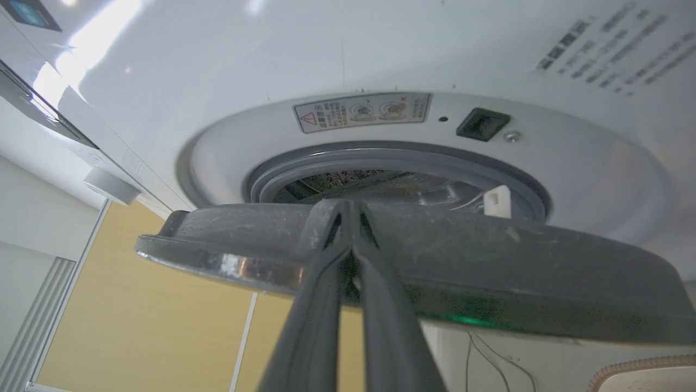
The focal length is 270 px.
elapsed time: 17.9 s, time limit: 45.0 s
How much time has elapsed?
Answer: 17.9 s
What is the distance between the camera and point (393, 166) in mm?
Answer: 204
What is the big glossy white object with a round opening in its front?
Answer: A washing machine
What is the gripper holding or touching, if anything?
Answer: It doesn't appear to be holding anything, though its fingertips are close to the edge of the open door.
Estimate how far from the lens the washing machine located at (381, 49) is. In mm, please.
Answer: 105
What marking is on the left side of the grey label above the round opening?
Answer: A red warning triangle
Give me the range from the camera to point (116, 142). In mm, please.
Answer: 192
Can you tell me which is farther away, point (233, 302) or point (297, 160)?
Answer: point (233, 302)
